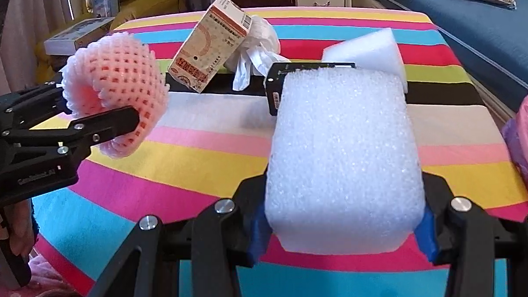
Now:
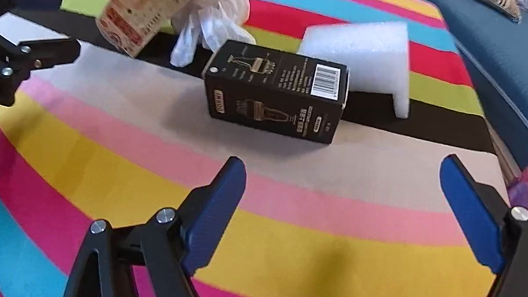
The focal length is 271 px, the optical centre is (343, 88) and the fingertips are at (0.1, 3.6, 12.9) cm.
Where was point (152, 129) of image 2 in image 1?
[232, 131]
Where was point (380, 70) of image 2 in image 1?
[382, 67]
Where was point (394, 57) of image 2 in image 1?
[390, 57]
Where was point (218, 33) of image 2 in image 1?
[265, 62]
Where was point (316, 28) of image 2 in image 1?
[331, 47]
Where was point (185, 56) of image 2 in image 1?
[244, 82]
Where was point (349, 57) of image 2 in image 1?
[357, 59]
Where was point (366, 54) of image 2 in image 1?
[369, 59]
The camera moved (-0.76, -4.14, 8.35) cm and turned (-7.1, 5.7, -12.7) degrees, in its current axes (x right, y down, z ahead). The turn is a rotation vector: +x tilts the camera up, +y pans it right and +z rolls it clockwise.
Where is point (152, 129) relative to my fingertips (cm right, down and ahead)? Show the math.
Match in image 1: (232, 131)
Lens distortion: too large to triangulate
Depth by eye ≈ 14.0 cm
Right of the camera ≈ -12.2 cm
Down from the camera ≈ 2.7 cm
Offset = (right, down, depth) − fingertips = (-12.2, 2.7, 14.0) − (0.1, 3.6, 12.9) = (-12.3, -0.9, 1.1) cm
Between the fingers? no
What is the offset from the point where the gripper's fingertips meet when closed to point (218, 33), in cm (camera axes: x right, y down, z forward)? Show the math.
Match in image 1: (265, 62)
Lens distortion: too large to triangulate
Depth by eye ≈ 17.1 cm
Right of the camera ≈ -8.7 cm
Down from the camera ≈ -3.8 cm
Offset = (right, down, depth) − fingertips = (-8.7, -3.8, 17.1) − (0.1, 3.6, 12.9) = (-8.8, -7.4, 4.2) cm
Between the fingers? no
